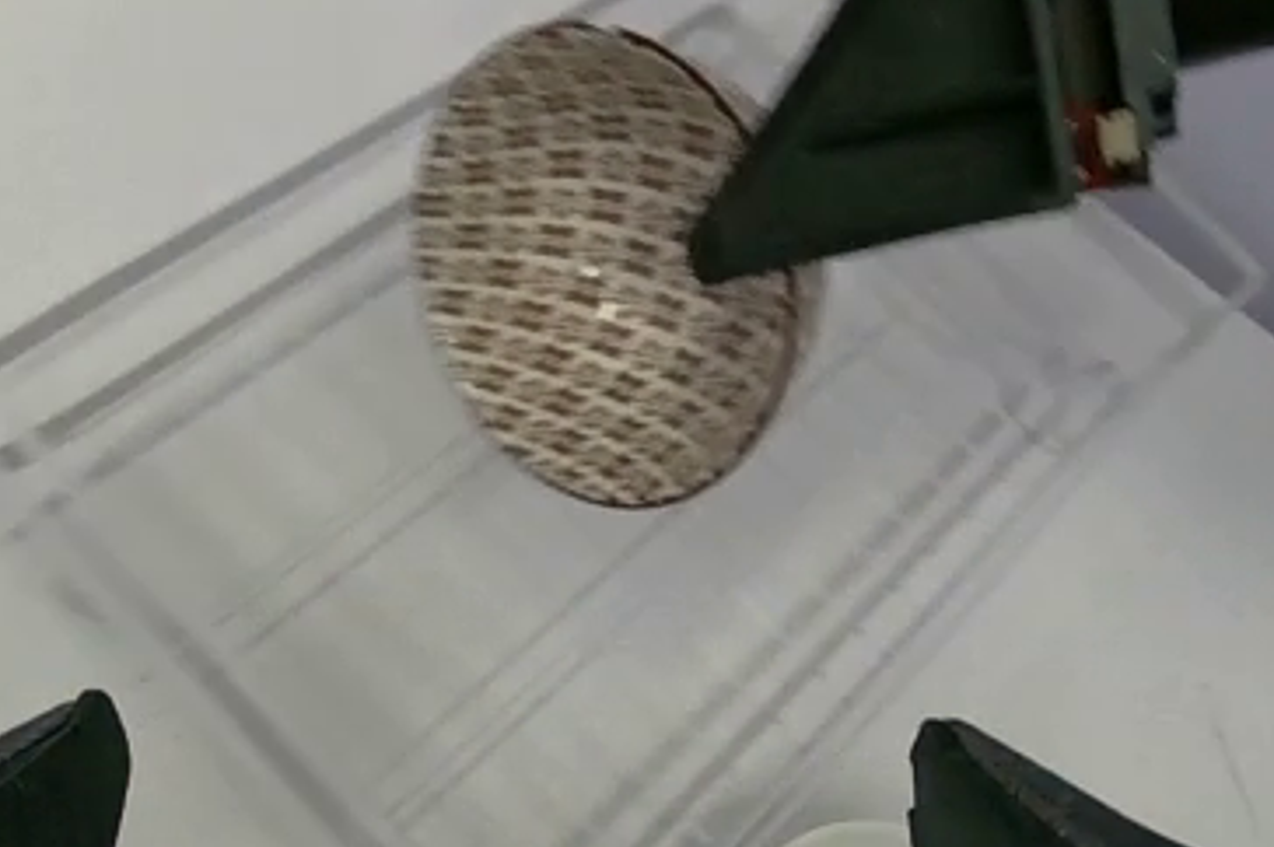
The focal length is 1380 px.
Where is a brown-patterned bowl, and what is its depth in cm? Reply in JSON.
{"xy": [624, 376], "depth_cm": 30.7}
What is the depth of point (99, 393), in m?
0.52
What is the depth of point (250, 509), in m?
0.52
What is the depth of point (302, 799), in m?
0.48
